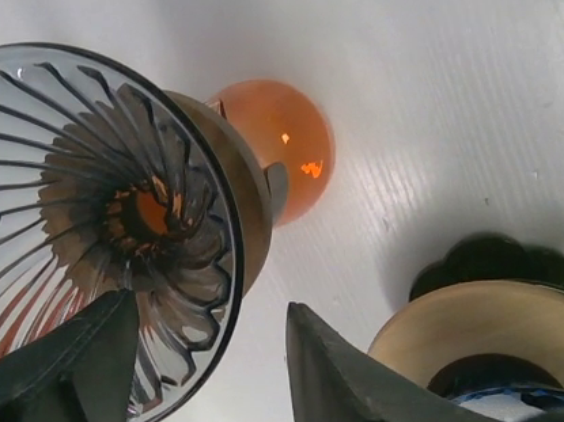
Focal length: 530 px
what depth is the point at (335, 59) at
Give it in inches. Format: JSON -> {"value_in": 12.2}
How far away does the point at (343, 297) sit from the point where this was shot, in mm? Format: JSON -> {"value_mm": 348}
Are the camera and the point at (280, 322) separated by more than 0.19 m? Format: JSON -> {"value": true}
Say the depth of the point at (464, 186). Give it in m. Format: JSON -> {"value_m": 0.311}
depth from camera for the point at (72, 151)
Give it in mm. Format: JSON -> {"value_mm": 170}
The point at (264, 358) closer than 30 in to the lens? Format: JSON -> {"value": true}
